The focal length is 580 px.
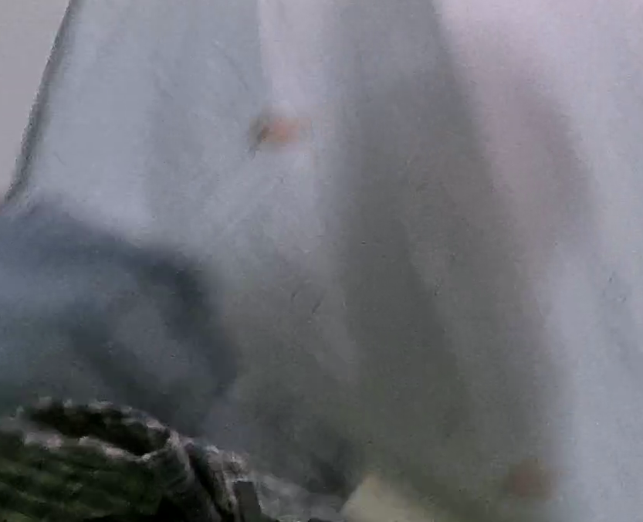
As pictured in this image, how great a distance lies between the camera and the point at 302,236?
24.23 inches

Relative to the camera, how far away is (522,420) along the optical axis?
0.576 metres

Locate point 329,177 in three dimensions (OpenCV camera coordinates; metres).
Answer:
(0.010, -0.088, 0.607)

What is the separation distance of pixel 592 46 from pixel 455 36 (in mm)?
168

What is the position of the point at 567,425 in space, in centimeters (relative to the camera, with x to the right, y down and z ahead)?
(27.6, 16.6, 57.0)

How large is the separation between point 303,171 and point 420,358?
0.765 feet

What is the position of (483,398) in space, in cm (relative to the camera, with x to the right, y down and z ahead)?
(17.6, 13.9, 58.3)

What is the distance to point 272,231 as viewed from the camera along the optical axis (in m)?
0.619

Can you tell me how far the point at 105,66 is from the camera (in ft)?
1.920

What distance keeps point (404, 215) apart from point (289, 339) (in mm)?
186

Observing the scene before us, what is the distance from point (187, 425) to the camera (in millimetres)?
344

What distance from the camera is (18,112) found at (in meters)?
0.536

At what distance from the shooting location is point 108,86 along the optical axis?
59.0 cm

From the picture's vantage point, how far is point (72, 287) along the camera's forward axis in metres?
0.320

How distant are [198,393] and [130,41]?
1.389 feet

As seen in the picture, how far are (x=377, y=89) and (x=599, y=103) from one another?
0.823 ft

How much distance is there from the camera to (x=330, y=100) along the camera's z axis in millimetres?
599

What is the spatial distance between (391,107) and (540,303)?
0.252m
